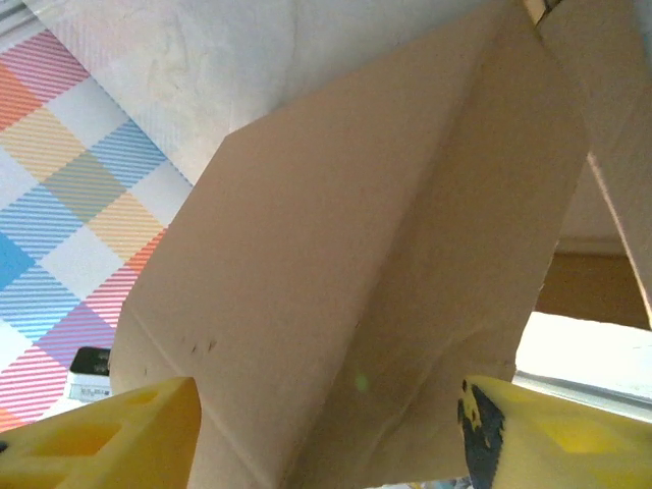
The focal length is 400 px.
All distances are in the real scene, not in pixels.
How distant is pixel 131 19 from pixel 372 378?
0.458m

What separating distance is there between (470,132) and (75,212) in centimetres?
68.5

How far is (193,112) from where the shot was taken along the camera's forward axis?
18.61 inches

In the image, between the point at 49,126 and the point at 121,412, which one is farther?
the point at 49,126

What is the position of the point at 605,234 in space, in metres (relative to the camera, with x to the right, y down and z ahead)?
(0.162, -0.006, 0.226)

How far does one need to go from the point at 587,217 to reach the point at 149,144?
0.675 m

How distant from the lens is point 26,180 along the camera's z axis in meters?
0.610

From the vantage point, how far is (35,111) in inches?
24.37

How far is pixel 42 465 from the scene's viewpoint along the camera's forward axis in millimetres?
59

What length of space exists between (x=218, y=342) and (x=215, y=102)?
344 mm

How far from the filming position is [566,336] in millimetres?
326

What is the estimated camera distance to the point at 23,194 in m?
0.607

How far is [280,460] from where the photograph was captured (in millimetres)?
91

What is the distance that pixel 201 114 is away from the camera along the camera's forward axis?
1.519 ft

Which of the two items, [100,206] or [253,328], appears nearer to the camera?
[253,328]

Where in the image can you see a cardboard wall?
(357,285)

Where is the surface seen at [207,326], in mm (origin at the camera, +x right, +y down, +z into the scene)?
(-45, 32, 157)

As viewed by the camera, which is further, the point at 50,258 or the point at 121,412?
the point at 50,258
